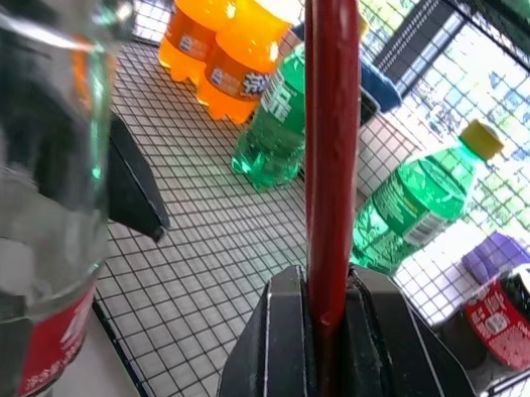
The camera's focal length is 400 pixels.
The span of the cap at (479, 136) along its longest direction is 2.8 cm.
